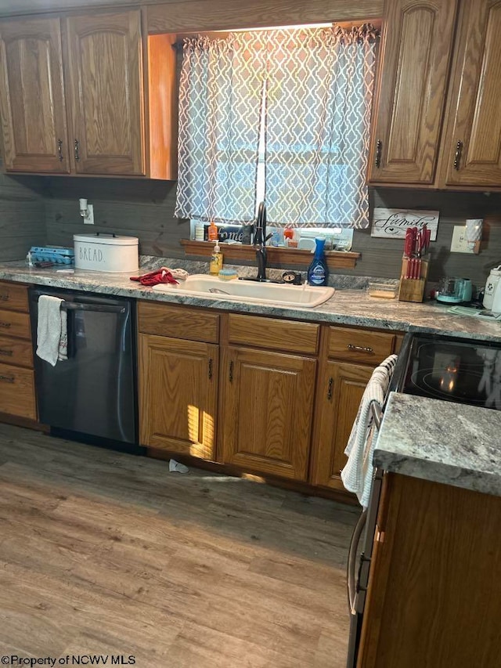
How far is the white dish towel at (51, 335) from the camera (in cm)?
242.8
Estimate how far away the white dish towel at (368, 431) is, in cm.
125.5
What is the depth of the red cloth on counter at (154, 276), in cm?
243.4
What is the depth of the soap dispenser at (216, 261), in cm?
263.9
